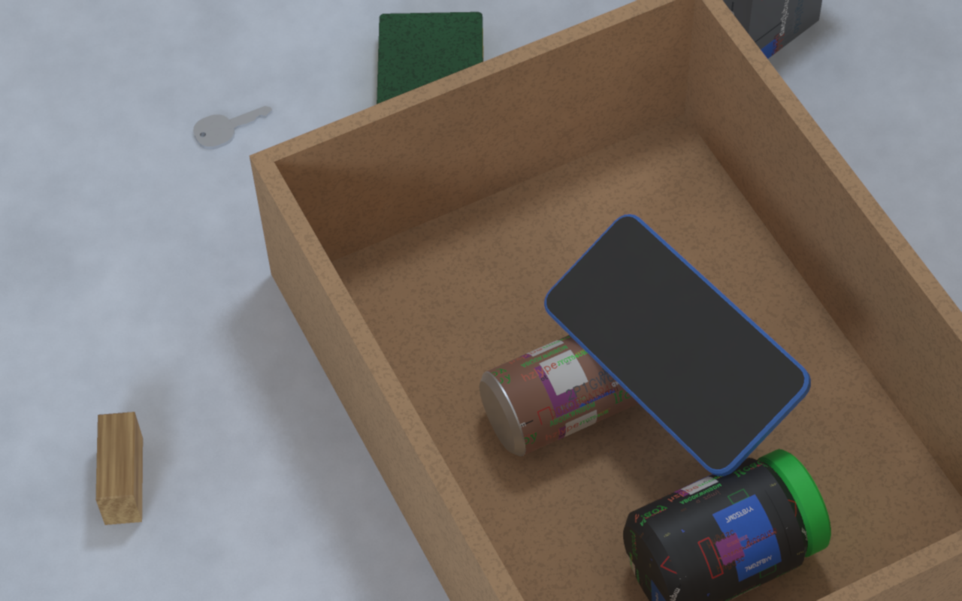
how much further is the key at (224, 127) than the jar at (727, 531) from the cam
A: 0.24 m
B: 1.02 m
C: 0.50 m
D: 0.12 m
A
Estimate the distance between the camera and the spot at pixel (839, 448).
A: 1.22 m
B: 2.49 m
A
What's the camera depth reading for the phone at (677, 345)?
A: 1.18 m
B: 2.00 m
A
How far apart, point to point, are the jar at (727, 531) and the phone at (677, 345)?
A: 0.11 m
B: 0.07 m
A
Say how far the spot at pixel (839, 448) is from the block at (119, 468).
A: 0.66 m
B: 0.42 m
B
What distance separates the spot at pixel (53, 547) from the camera?
A: 1.20 m
B: 2.13 m
A
What is the depth value of the spot at pixel (718, 86)?
A: 1.29 m
B: 0.61 m
C: 0.29 m
A
